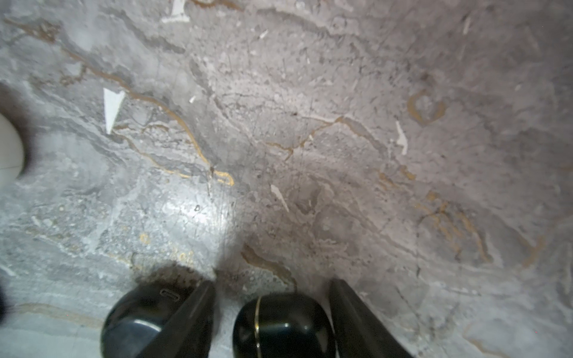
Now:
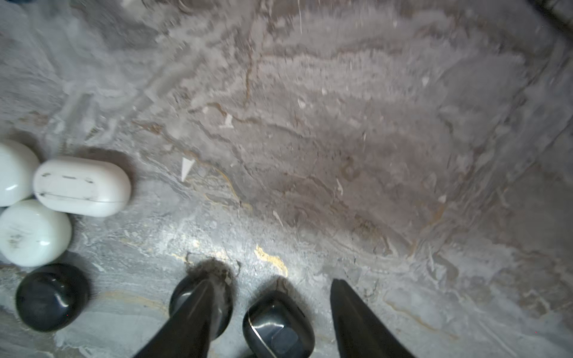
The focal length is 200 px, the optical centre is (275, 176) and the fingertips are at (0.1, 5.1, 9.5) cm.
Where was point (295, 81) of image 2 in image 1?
out of view
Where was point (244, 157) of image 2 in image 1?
[215, 83]
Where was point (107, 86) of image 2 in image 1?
out of view
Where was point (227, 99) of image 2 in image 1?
out of view
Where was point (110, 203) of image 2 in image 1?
out of view
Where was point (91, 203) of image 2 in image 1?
out of view
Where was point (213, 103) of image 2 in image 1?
out of view
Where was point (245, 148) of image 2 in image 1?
[215, 64]
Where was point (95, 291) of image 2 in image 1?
[10, 302]
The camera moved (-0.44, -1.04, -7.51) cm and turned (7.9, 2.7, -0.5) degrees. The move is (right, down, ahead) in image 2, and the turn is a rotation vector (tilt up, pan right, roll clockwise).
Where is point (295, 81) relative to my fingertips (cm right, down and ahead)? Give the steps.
Match in image 1: out of view, so can't triangulate
Depth by eye: about 15.7 cm
Right of the camera: about 1.6 cm
Down from the camera: about -7.0 cm
From the fingertips = (right, down, depth) - fingertips = (1.6, -7.0, 15.7) - (0.1, 5.1, 9.5) = (1.5, -12.1, 6.2) cm
Between the fingers? no
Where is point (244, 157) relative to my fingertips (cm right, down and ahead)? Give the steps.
Match in image 1: (215, 83)
Lens distortion: small
Without the rotation = (215, 83) rotated by (-7.9, -2.7, 0.5) degrees = (209, 113)
Shift in y = 113 - 157 = -44 px
Pixels from centre = 113 - 176 = -63 px
Depth = (focal length * move down - pixels from centre * move ahead) / shift = (200 * (-1.04) - (-63) * (-7.51)) / (-44) = (-208 - 473.13) / (-44) = -681.13 / (-44) = 15.5 cm
Right of the camera = (x - centre x) * depth / focal length = (244 - 275) * 15.5 / 200 = -2.4 cm
Down from the camera = (y - centre y) * depth / focal length = (157 - 176) * 15.5 / 200 = -1.5 cm
From the fingertips = (right, down, depth) - fingertips = (-2.4, -1.5, 15.5) - (0.1, 5.1, 9.5) = (-2.5, -6.6, 6.0) cm
Between the fingers? no
